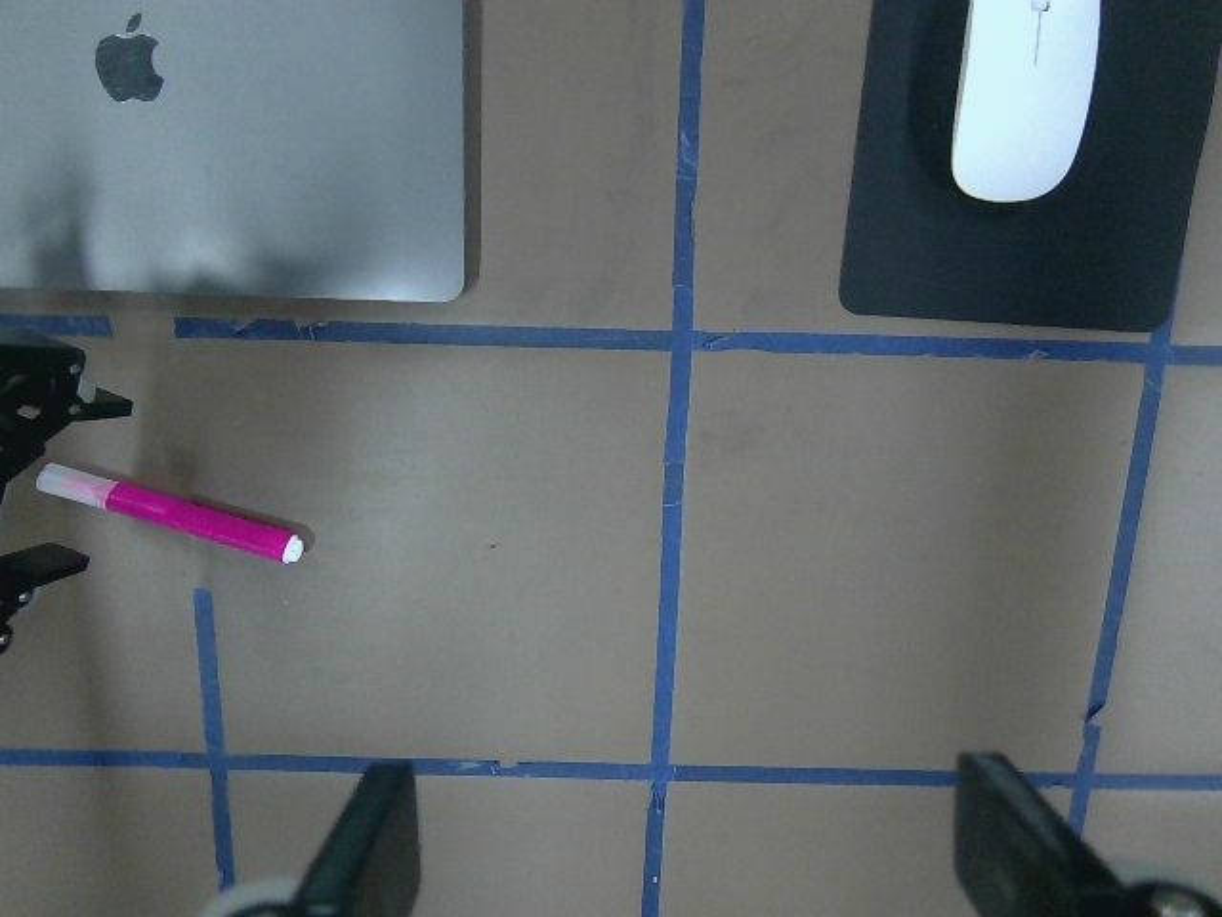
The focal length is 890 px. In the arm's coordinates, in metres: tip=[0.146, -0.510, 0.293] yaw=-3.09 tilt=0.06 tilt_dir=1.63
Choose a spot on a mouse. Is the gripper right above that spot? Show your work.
Mouse: pixel (1028, 48)
Spot straight below the gripper: (639, 475)
Offset right in the picture ≈ 0.173 m
Offset up in the picture ≈ 0.192 m
Picture right, in the arm's axes = (cos(yaw), sin(yaw)) = (cos(-3.09), sin(-3.09)) = (-0.999, -0.052)
Picture up, in the arm's axes = (-sin(yaw), cos(yaw)) = (0.052, -0.999)
Move = offset right · picture right + offset up · picture up = 0.173 · (-0.999, -0.052) + 0.192 · (0.052, -0.999) = (-0.163, -0.201) m
Target = tip + move = (0.146, -0.510) + (-0.163, -0.201) = (-0.017, -0.711) m
Distance to move = √((-0.163)² + (-0.201)²) = 0.259 m
Lined up (within 0.02 m)? 0.259 ≥ 0.02, so no
